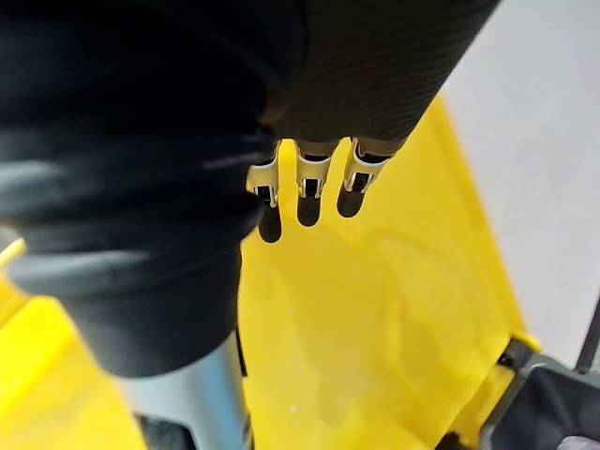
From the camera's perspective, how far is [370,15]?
44 millimetres

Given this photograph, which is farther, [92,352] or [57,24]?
[92,352]

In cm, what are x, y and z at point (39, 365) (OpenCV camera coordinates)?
(-13.3, 6.8, 14.7)

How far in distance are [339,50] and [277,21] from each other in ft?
0.041

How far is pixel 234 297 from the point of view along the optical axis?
0.062 meters

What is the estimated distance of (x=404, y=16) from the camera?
1.73 inches

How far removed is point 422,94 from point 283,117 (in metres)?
0.032

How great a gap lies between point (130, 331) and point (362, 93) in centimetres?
6.6

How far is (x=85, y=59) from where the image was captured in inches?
1.36

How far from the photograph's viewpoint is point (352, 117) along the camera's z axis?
7.1 centimetres

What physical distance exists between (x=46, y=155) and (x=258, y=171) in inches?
3.60

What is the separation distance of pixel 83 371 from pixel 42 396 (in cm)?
2.2

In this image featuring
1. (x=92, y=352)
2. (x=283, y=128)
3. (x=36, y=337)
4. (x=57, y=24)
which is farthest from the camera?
(x=36, y=337)

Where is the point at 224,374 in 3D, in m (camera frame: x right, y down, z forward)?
(-0.015, 0.031, 0.063)

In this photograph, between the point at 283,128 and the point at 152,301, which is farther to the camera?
the point at 283,128

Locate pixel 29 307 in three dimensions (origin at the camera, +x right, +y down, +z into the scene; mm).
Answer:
(-134, 37, 143)

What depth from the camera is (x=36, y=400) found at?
0.483 ft

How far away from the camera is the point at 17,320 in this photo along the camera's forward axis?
142 millimetres

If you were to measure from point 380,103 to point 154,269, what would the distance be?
5.9 cm

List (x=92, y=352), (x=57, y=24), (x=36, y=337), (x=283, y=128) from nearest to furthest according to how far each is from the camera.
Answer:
(x=57, y=24)
(x=92, y=352)
(x=283, y=128)
(x=36, y=337)

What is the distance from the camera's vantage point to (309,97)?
6.2cm

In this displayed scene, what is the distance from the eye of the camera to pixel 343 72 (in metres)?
0.055
